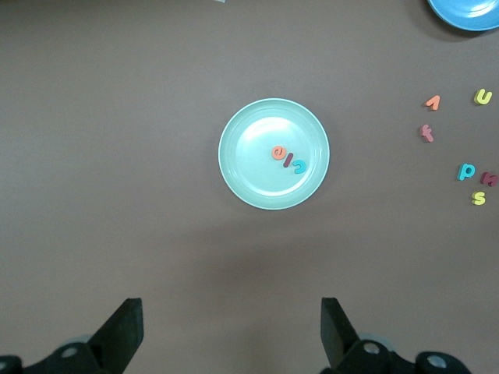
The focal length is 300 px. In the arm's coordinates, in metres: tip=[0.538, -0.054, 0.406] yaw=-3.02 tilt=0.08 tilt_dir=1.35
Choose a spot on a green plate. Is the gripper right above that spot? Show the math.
Green plate: pixel (257, 175)
Going straight down, the gripper lands at: (251, 189)
Error right in the image ≈ 0.011 m
Error up in the image ≈ 0.025 m
Image right, in the arm's axes = (cos(yaw), sin(yaw)) = (cos(-3.02), sin(-3.02)) = (-0.993, -0.121)
Image up, in the arm's axes = (-sin(yaw), cos(yaw)) = (0.121, -0.993)
Move = error right × image right + error up × image up = 0.011 × (-0.993, -0.121) + 0.025 × (0.121, -0.993) = (-0.008, -0.026) m
Goal = tip + move = (0.538, -0.054) + (-0.008, -0.026) = (0.530, -0.080) m
Length of the move = √((-0.008)² + (-0.026)²) = 0.027 m
Lined up (within 0.02 m)? 0.027 ≥ 0.02, so no
